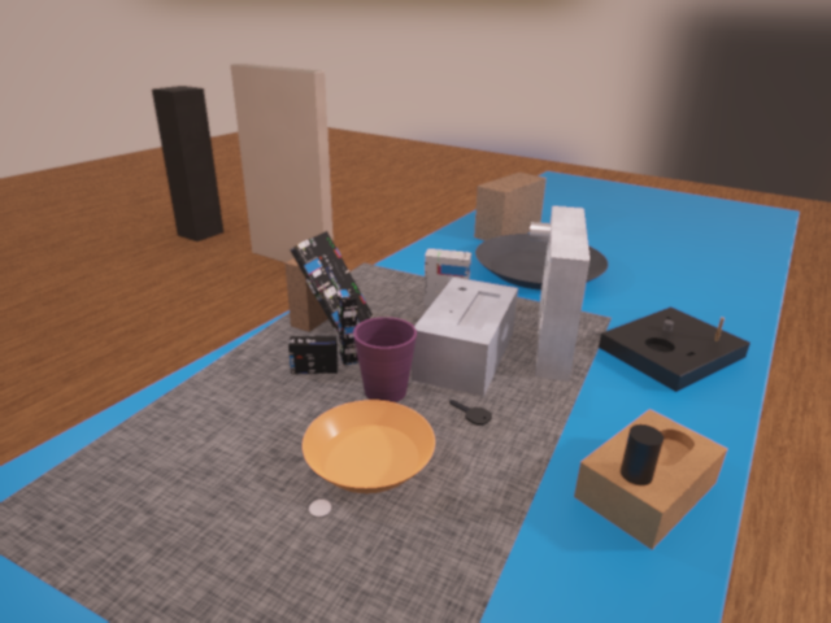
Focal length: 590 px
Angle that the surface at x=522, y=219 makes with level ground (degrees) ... 90
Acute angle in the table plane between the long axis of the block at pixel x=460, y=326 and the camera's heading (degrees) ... 20
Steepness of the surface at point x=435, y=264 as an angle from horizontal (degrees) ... 90
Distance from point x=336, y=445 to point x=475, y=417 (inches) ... 6
